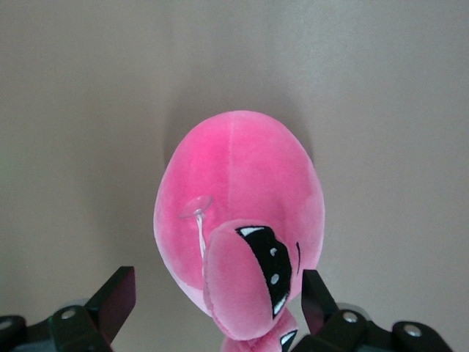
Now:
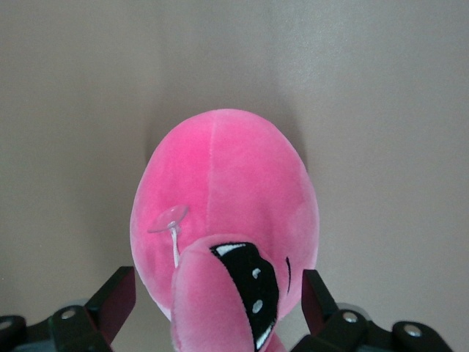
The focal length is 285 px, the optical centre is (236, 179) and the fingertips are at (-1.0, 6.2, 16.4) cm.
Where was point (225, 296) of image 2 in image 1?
[249, 268]
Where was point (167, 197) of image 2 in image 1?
[192, 188]
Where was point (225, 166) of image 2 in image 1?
[243, 162]
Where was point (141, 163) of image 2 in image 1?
[158, 159]
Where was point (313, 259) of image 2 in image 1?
[319, 246]
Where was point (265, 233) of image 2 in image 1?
[279, 220]
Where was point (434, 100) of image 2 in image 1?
[431, 104]
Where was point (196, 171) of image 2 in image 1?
[217, 166]
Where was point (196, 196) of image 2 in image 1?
[218, 187]
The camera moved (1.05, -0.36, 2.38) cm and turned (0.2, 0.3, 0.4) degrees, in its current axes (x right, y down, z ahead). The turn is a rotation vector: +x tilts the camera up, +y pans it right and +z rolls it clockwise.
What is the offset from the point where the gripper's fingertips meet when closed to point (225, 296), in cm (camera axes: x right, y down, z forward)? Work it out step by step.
In image 1: (249, 268)
Lens distortion: small
Corrected for the turn = (249, 268) rotated by (-0.2, -0.3, -0.4) degrees = (248, 269)
Disparity in y = 269 - 296 = -27 px
Pixels from centre = 269 - 179 = 90 px
Depth = (focal length * move down - pixels from centre * move ahead) / disparity = (285 * (-0.36) - 90 * 2.38) / (-27) = (-102.6 - 214.2) / (-27) = -316.8 / (-27) = 11.7 cm
Right of the camera = (x - centre x) * depth / focal length = (225 - 236) * 11.7 / 285 = -0.5 cm
Down from the camera = (y - centre y) * depth / focal length = (296 - 179) * 11.7 / 285 = 4.8 cm
From the fingertips = (right, down, depth) - fingertips = (-0.5, 4.8, 11.7) - (-1.0, 6.2, 16.4) = (0.5, -1.4, -4.7) cm
Would the fingertips close on that exact spot? maybe
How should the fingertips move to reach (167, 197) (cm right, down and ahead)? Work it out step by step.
In image 1: (192, 188)
Lens distortion: small
Corrected for the turn = (192, 188) rotated by (-0.2, -0.3, -0.4) degrees = (191, 189)
Disparity in x = 191 - 167 = 24 px
Pixels from centre = 191 - 236 = -45 px
Depth = (focal length * move right - pixels from centre * move ahead) / disparity = (285 * 1.05 - (-45) * 2.38) / 24 = (299.25 - (-107.1)) / 24 = 406.35 / 24 = 16.9 cm
Right of the camera = (x - centre x) * depth / focal length = (167 - 236) * 16.9 / 285 = -4.1 cm
Down from the camera = (y - centre y) * depth / focal length = (197 - 179) * 16.9 / 285 = 1.1 cm
From the fingertips = (right, down, depth) - fingertips = (-4.1, 1.1, 16.9) - (-1.0, 6.2, 16.4) = (-3.1, -5.1, 0.5) cm
Would the fingertips close on that exact spot? no
